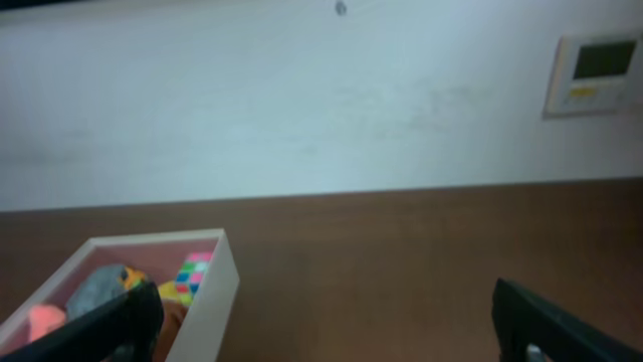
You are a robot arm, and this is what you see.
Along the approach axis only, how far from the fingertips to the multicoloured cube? 26.6 cm
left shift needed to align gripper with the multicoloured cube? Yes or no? yes
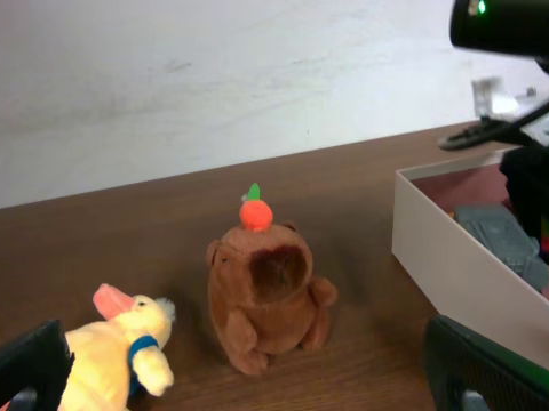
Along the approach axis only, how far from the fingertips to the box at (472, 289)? 13.3 cm
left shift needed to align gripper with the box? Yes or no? no
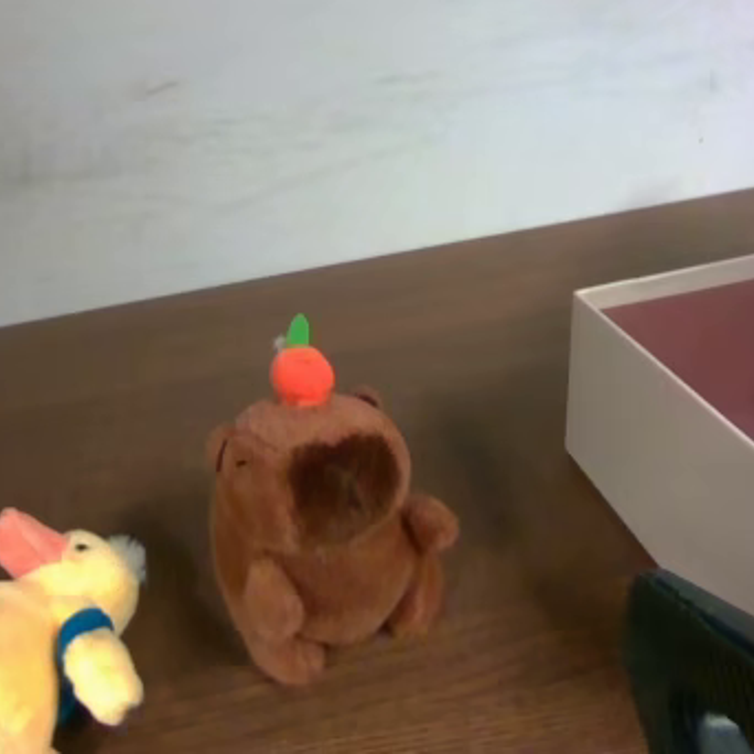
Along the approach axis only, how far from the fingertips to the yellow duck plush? 12.1 cm
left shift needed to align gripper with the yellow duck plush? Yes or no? yes
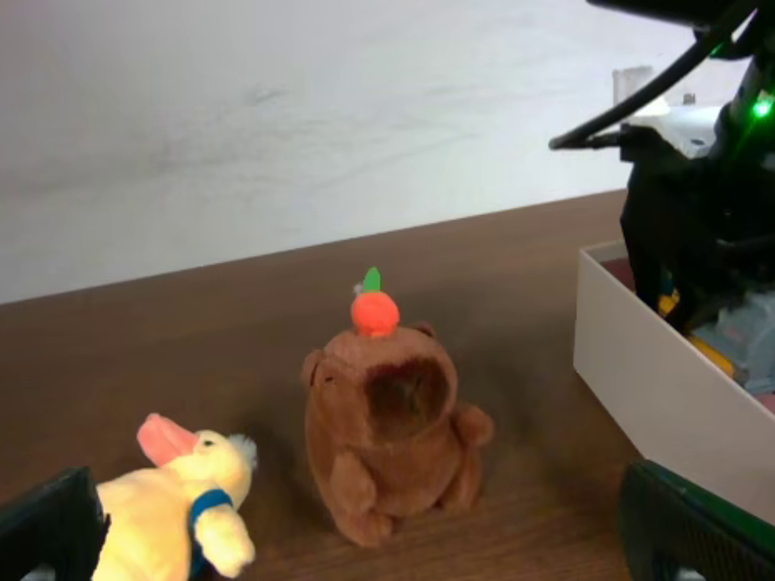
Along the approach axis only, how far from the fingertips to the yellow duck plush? 12.1 cm
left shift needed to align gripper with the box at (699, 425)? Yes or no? no
